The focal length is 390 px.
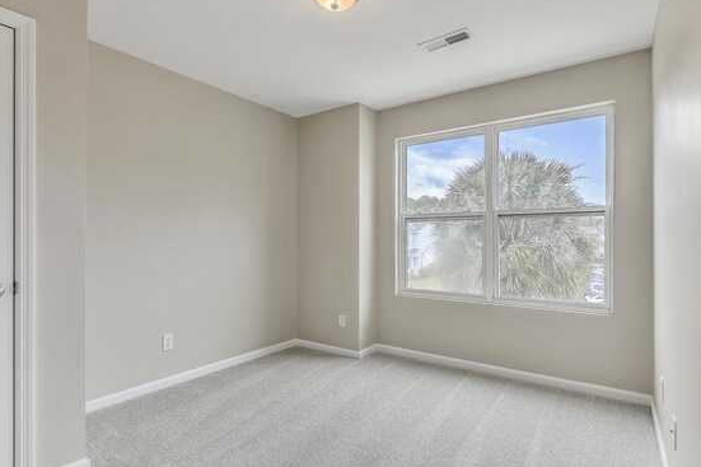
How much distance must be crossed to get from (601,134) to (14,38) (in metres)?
3.62

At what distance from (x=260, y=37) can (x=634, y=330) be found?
3.32 meters

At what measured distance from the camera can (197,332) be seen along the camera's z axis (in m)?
3.37

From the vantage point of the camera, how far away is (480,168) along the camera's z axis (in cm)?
353

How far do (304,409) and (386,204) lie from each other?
2136 millimetres

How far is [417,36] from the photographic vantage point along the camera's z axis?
8.52ft

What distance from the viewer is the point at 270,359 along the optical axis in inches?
150

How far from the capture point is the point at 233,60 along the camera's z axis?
2978 millimetres

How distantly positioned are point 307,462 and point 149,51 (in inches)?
114

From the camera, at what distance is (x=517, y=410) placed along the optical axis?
2661mm

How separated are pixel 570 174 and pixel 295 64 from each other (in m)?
2.33

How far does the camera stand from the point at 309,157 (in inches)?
167

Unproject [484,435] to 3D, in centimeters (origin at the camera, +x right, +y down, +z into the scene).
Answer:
(81, 122, 234)

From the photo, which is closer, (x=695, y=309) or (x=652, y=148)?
(x=695, y=309)

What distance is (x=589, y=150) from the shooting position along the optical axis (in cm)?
300

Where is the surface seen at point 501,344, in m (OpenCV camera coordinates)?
(1.30, 0.95, 3.32)

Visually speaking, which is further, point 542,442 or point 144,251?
point 144,251

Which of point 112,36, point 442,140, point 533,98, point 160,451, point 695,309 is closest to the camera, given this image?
point 695,309

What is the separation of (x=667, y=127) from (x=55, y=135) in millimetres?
3026

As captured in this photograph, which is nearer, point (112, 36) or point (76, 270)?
point (76, 270)

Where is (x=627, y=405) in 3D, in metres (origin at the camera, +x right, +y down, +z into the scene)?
(1.95, 1.21, 2.70)

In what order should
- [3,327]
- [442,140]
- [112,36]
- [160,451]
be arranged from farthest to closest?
1. [442,140]
2. [112,36]
3. [160,451]
4. [3,327]

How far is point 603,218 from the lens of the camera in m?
2.92
